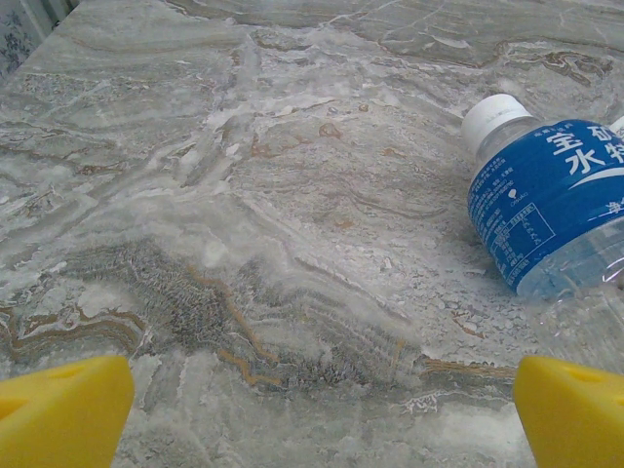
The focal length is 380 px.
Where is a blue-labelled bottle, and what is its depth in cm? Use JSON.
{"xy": [547, 194], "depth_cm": 13.5}
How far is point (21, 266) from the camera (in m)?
0.179
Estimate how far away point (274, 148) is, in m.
0.231
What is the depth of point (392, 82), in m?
0.275
